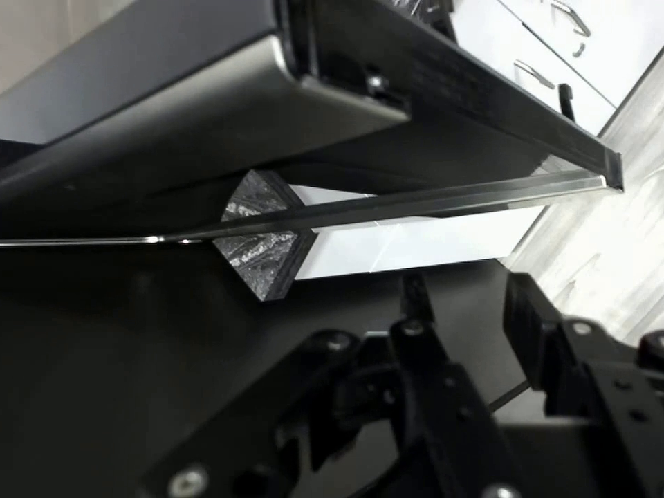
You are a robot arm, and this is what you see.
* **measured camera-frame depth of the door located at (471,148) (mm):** 213
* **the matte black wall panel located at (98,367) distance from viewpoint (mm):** 440
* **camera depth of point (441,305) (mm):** 906
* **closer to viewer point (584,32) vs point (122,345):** point (122,345)
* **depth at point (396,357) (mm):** 114
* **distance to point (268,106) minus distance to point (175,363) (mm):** -372
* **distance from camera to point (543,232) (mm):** 1214
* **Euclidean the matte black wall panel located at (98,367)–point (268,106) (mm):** 397
